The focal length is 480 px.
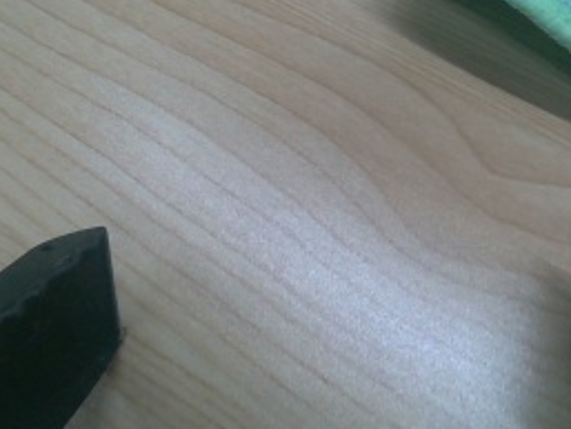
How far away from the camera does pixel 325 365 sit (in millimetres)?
96

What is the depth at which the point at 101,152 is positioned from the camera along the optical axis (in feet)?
0.387

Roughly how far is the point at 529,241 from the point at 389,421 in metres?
0.050

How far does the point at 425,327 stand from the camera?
0.098 m

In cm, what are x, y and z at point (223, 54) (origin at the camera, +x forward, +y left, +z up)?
(12.9, 1.6, 4.3)

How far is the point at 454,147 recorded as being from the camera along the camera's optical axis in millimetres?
115

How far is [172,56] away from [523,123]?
92mm

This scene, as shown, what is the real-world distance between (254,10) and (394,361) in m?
0.101

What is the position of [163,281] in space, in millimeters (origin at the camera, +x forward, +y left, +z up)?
(104, 26, -14)

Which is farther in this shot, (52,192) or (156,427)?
(52,192)

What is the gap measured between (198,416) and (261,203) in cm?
4.6

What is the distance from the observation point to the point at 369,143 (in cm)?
11.6

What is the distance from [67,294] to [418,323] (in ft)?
0.216

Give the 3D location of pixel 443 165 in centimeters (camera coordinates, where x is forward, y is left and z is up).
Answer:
(11.3, -3.8, 1.2)

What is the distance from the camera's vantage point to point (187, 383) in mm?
95

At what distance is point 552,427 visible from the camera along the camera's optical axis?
0.293 feet

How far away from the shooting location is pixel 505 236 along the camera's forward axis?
4.14 inches

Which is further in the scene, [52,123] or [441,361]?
[52,123]

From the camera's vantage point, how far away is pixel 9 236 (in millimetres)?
110

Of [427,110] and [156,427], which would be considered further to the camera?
[427,110]

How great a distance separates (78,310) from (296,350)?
43 millimetres
